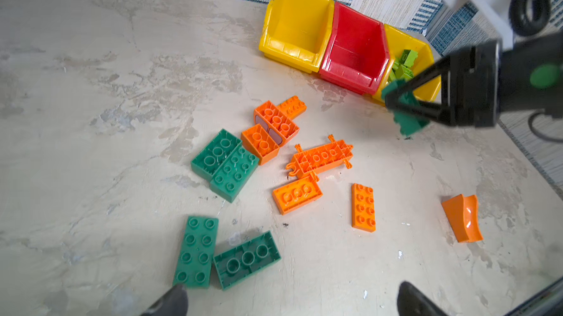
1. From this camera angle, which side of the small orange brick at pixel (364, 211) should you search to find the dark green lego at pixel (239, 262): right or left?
Left
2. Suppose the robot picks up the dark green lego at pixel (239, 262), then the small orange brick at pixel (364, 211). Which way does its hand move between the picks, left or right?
Right
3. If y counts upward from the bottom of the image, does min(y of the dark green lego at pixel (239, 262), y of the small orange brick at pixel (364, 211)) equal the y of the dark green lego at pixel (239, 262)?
Yes
